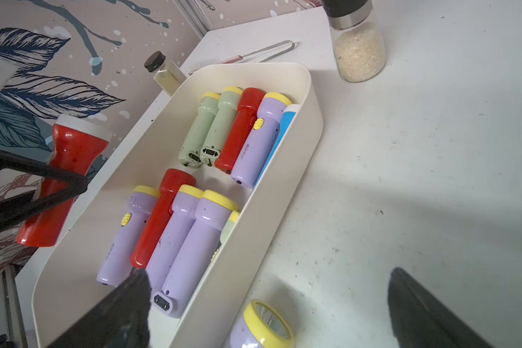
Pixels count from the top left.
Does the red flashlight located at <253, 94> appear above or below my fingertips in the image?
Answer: above
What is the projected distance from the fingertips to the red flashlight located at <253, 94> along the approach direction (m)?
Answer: 0.277
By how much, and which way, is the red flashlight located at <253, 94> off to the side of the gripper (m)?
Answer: 0.025 left
